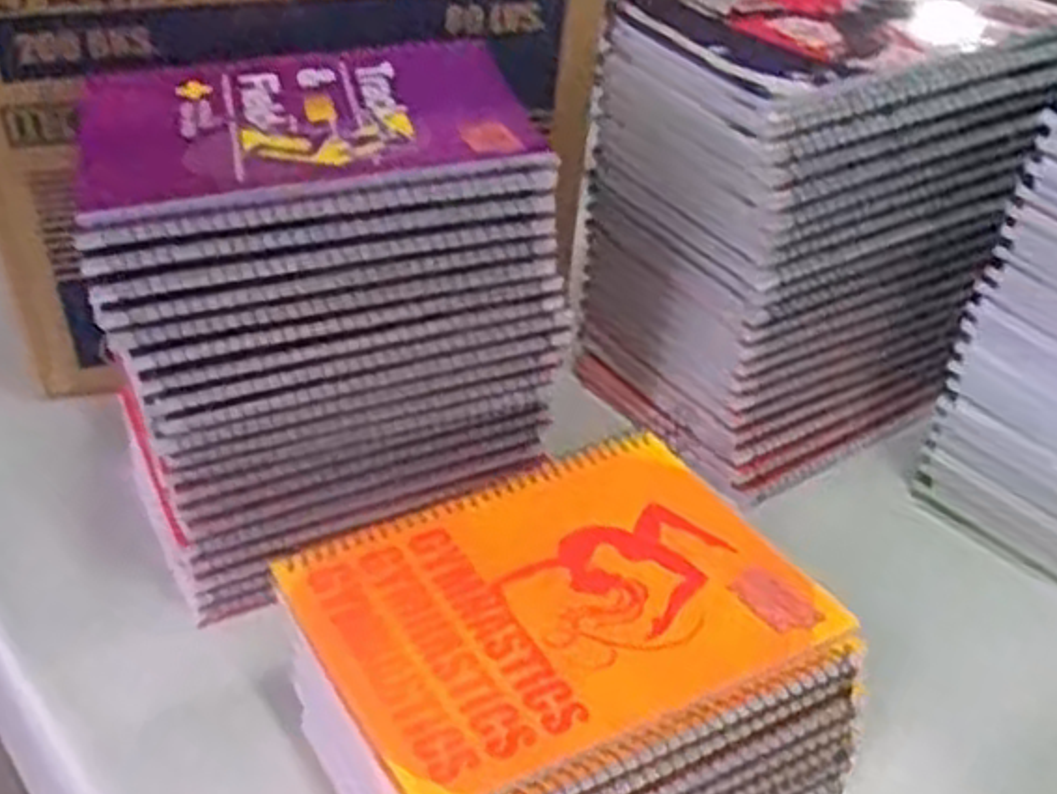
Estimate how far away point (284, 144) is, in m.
0.551
